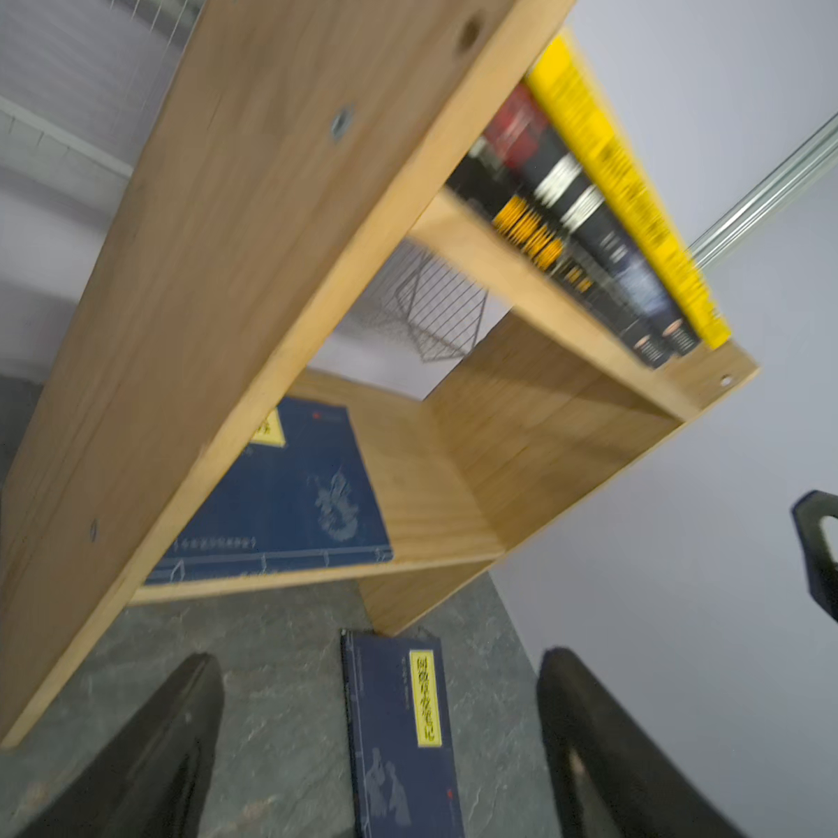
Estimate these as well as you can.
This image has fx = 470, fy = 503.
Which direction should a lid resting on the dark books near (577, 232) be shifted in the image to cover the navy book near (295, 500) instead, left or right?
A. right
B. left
B. left
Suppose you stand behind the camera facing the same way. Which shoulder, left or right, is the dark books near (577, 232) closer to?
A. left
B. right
B. right
